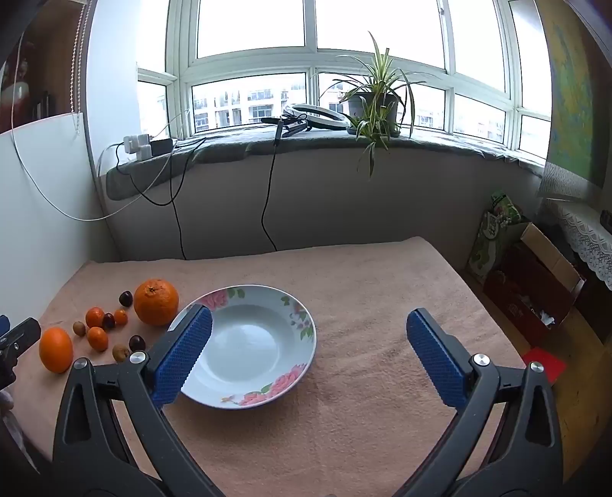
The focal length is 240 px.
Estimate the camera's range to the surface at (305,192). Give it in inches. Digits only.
21.0
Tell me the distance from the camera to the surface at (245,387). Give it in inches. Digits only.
8.0
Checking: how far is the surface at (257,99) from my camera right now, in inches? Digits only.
43.8
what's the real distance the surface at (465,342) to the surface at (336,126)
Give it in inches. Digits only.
28.2
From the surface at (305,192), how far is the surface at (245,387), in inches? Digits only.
16.8
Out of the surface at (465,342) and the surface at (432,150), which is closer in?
surface at (465,342)
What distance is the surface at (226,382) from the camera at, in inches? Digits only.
8.4
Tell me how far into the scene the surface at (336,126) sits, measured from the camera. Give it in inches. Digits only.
28.3
